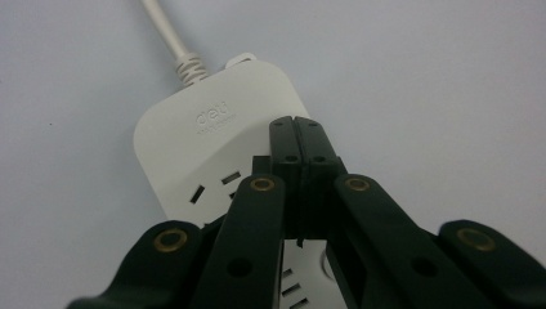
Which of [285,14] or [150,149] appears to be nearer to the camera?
[150,149]

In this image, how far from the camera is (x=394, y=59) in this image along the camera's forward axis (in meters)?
0.152

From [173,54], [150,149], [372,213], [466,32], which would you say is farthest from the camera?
[466,32]

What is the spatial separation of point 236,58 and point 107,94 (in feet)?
0.228

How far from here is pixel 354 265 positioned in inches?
2.64

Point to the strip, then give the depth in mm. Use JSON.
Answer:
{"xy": [205, 138], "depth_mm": 114}

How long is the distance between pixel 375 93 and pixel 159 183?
11.7cm

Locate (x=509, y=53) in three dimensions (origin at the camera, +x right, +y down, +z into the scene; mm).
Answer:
(132, -57, 155)

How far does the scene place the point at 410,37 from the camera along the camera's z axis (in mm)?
154

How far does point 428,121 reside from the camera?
0.150 m

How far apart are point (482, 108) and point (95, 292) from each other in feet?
0.729

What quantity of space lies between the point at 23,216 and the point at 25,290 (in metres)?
0.035

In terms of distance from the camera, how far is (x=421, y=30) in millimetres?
154

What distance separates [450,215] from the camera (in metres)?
0.146

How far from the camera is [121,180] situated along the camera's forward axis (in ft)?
0.462

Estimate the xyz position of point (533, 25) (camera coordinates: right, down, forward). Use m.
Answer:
(0.147, -0.073, 0.157)

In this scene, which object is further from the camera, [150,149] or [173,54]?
[173,54]

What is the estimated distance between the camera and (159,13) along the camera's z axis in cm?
14.2
